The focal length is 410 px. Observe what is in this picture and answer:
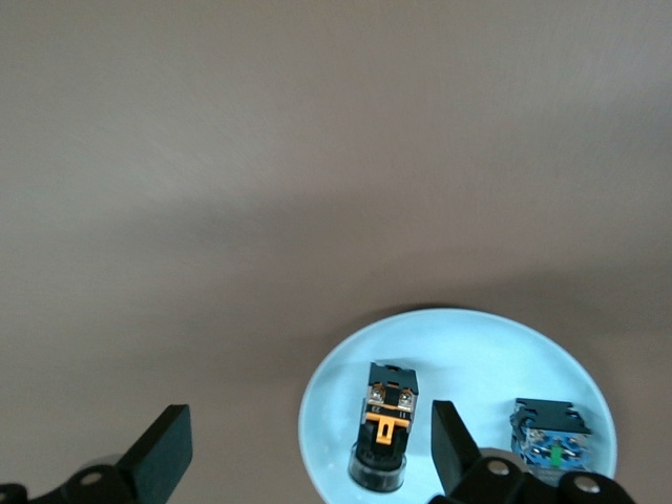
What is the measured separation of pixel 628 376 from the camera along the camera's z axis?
0.738 ft

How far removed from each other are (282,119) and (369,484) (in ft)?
0.68

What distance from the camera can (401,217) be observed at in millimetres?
225

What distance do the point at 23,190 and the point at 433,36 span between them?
0.897ft

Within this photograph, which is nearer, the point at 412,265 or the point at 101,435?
the point at 412,265

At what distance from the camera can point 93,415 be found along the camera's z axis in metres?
0.31

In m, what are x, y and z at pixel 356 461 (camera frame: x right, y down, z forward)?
(0.009, 0.114, 0.225)

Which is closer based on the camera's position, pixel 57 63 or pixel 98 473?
pixel 98 473

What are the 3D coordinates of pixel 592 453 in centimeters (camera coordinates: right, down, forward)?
(14.5, 11.3, 23.1)

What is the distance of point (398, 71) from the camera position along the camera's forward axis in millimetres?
206

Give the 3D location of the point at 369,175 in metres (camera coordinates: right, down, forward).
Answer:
(0.016, -0.044, 0.223)

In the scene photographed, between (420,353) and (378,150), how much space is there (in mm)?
119

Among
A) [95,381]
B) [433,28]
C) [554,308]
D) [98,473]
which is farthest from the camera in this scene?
[95,381]

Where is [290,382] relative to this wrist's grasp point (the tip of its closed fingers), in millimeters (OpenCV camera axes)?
(-22, 21, 103)

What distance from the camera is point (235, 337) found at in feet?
0.88

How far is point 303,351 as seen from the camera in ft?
0.85

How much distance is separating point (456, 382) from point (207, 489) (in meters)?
0.21

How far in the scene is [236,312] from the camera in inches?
10.29

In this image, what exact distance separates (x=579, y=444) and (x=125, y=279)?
0.952 feet

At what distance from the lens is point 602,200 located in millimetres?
204

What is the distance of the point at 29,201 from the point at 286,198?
18.0cm

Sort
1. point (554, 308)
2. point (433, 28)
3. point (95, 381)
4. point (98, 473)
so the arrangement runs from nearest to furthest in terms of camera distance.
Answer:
point (98, 473) < point (433, 28) < point (554, 308) < point (95, 381)

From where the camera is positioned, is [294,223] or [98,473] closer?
[98,473]

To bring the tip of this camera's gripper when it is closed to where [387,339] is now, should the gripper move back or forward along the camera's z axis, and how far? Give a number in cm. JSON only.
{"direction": "forward", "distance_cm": 7.8}

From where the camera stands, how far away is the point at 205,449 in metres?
0.30

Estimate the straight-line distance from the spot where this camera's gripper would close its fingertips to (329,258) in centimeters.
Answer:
9.7

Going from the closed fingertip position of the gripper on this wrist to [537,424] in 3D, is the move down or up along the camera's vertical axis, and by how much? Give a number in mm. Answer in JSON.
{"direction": "down", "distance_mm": 29}
